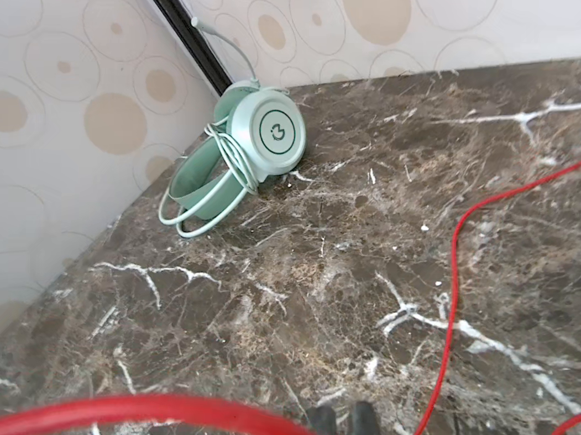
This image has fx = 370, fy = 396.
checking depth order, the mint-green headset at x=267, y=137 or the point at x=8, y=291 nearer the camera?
The mint-green headset at x=267, y=137.
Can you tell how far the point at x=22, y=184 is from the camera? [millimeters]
676 millimeters.
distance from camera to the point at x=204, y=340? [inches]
14.8 inches.
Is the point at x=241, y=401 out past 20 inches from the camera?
No.
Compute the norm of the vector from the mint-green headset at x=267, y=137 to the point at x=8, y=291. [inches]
20.8 inches.
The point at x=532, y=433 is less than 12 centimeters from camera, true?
No.
